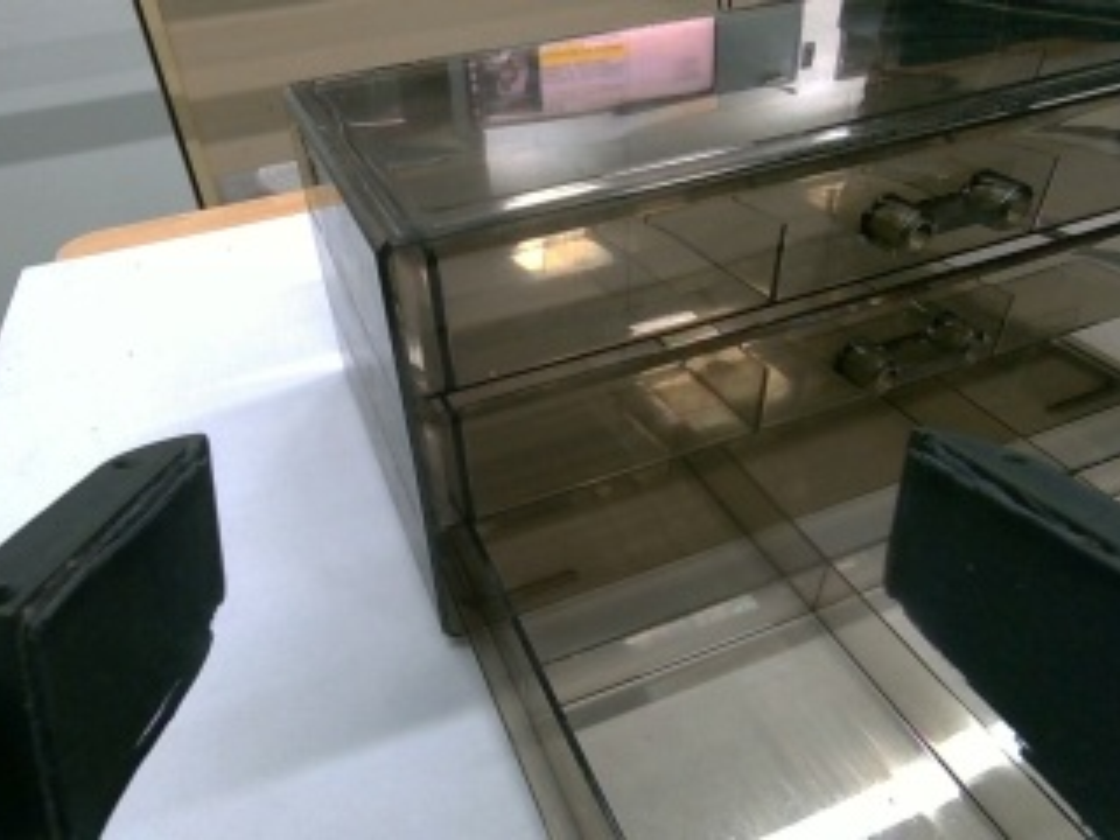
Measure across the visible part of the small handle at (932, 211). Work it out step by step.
Actual size ≈ 3.5 cm
Edges: (861, 225), (1029, 193)
Size in the image = √((1029 - 861)² + (225 - 193)²) = 171 px
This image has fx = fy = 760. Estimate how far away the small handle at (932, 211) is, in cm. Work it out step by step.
Depth = focal length × actual size / size in the image = 760 × 3.5 / 171 = 15.6 cm
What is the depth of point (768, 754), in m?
0.156
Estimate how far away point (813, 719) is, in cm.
16.2
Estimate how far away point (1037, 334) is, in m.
0.197
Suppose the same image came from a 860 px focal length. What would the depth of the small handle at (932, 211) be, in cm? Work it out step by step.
Depth = focal length × actual size / size in the image = 860 × 3.5 / 171 = 17.6 cm
